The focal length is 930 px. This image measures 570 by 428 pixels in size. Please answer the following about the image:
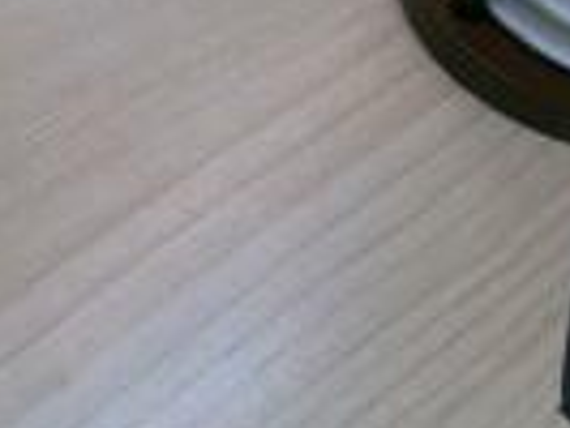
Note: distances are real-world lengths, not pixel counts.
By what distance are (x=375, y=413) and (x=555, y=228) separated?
0.062 metres

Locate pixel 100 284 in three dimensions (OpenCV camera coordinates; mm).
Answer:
(-38, 15, 189)

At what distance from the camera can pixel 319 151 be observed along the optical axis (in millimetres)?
215

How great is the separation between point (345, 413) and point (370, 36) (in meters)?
0.098

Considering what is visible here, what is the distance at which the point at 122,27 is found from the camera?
0.225 metres

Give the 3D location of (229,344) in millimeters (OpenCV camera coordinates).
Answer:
(-12, 26, 187)

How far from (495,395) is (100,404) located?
77 mm

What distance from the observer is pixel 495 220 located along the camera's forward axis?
0.213 metres

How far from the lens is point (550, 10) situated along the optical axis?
213 millimetres

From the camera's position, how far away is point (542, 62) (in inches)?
8.85

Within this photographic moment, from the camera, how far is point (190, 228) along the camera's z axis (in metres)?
0.199

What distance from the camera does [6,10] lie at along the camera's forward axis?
0.730 ft

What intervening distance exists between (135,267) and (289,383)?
4.0 centimetres

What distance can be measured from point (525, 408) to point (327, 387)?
0.039m

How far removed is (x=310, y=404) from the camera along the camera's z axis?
18.3cm

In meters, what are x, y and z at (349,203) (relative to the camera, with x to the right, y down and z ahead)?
(0.013, -0.002, 0.209)

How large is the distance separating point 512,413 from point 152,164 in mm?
90

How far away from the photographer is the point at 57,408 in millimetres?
174
